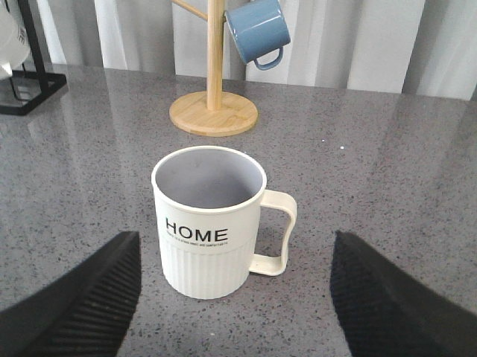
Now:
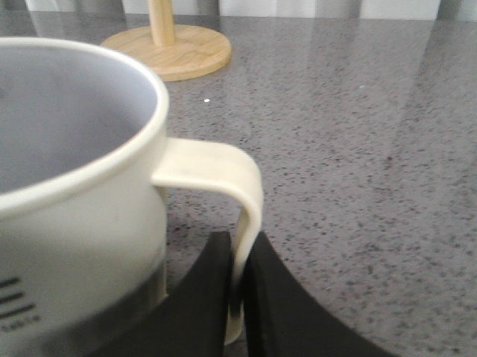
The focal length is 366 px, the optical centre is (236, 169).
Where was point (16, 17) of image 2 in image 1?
[97, 74]
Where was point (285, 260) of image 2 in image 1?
[294, 246]
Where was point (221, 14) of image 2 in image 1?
[247, 79]
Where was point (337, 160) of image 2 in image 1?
[323, 196]
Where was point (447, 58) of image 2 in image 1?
[401, 128]
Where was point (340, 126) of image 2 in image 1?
[326, 175]
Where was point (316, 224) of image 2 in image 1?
[309, 230]
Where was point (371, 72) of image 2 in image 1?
[349, 136]
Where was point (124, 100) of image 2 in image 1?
[235, 174]
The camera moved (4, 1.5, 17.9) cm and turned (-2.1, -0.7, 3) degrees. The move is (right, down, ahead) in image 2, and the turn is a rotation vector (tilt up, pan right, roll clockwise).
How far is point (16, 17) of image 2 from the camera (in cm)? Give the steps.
In image 1: (97, 74)
Lens distortion: small
With the camera's turn undone = (97, 74) rotated by (2.1, 0.7, -3) degrees = (96, 67)
Parallax in x = 96 - 16 = 80 px
Pixels from centre = 96 - 236 = -140 px
Depth = (focal length * move right - pixels from centre * move ahead) / parallax = (366 * 4 - (-140) * 17.9) / 80 = (1464 - (-2506)) / 80 = 3970 / 80 = 49.6 cm
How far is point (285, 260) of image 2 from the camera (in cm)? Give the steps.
In image 1: (294, 246)
Lens distortion: small
With the camera's turn undone = (294, 246) rotated by (2.1, 0.7, -3) degrees = (302, 229)
Parallax in y = 229 - 260 = -31 px
Pixels from centre = 229 - 169 = 60 px
Depth = (focal length * move down - pixels from centre * move ahead) / parallax = (366 * 1.5 - 60 * 17.9) / (-31) = (549 - 1074) / (-31) = -525 / (-31) = 16.9 cm
